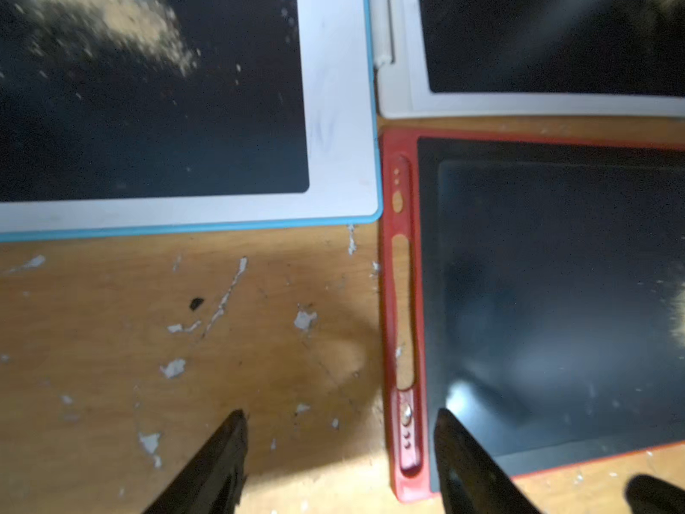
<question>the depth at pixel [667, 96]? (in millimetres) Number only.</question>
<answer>153</answer>
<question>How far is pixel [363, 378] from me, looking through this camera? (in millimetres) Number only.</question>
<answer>117</answer>
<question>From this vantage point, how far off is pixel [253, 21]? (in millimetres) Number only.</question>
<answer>107</answer>
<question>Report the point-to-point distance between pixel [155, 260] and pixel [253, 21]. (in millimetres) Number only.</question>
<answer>90</answer>
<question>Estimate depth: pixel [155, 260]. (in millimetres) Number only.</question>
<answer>101</answer>
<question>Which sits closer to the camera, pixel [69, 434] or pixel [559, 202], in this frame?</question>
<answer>pixel [69, 434]</answer>
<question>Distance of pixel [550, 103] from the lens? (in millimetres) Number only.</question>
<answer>137</answer>
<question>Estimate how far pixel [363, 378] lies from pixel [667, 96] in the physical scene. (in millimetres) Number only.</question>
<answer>204</answer>
